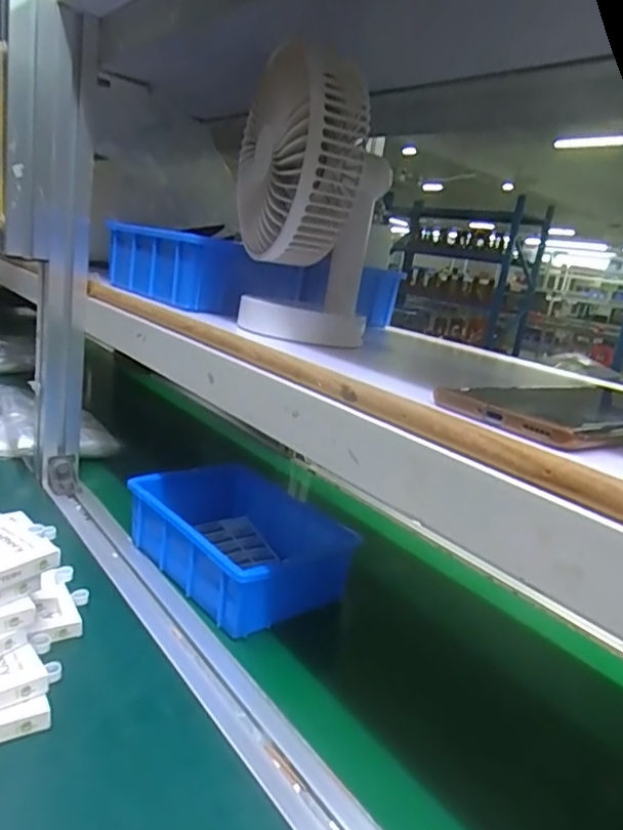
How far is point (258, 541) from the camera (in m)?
0.523
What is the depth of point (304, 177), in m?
0.382
